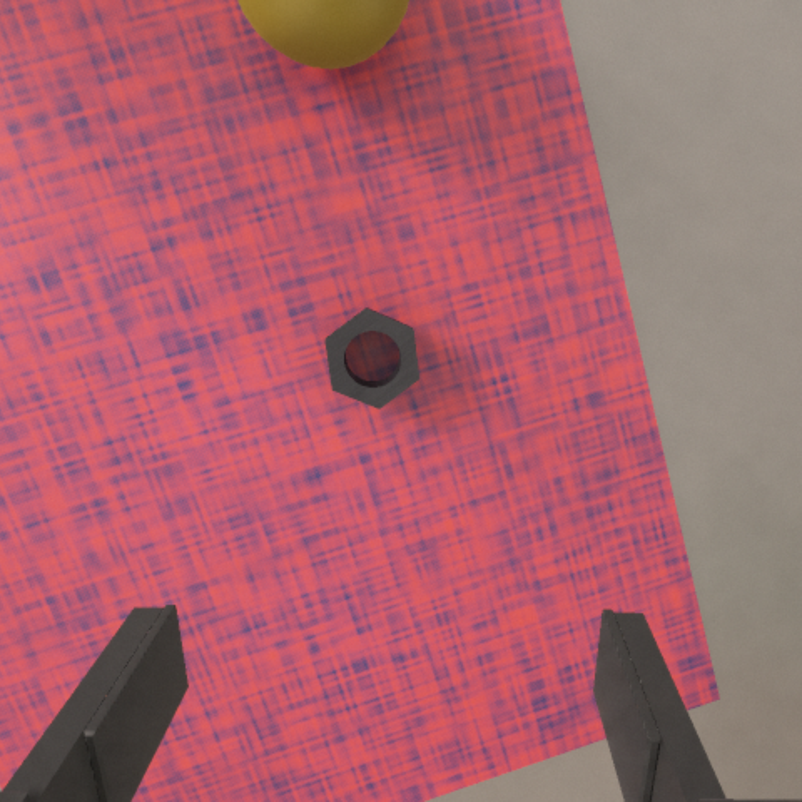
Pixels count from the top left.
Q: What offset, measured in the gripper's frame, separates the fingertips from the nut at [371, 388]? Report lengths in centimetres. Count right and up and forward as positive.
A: -1.6, +1.5, +11.8
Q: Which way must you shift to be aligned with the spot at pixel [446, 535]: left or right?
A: right
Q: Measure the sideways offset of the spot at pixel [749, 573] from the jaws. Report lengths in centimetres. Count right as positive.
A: +14.5
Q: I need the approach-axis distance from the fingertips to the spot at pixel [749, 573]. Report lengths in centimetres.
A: 13.9
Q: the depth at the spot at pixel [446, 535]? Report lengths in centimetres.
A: 26.3
